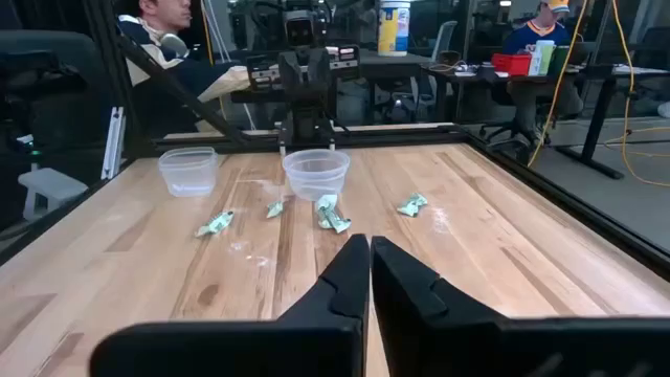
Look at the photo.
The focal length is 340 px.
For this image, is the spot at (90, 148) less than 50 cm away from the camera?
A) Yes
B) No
B)
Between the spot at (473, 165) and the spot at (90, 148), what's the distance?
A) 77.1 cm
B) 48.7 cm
A)
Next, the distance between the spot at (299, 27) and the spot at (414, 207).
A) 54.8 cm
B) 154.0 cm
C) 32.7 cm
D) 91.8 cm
C)
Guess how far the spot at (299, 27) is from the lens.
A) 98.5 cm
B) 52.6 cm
B)
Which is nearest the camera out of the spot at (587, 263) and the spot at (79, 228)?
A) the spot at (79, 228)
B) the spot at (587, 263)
B)
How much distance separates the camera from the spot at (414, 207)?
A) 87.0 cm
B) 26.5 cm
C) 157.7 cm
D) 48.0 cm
D)
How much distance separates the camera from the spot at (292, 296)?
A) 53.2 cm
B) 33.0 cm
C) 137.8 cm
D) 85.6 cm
B)
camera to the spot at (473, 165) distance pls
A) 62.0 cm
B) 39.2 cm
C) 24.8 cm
A)
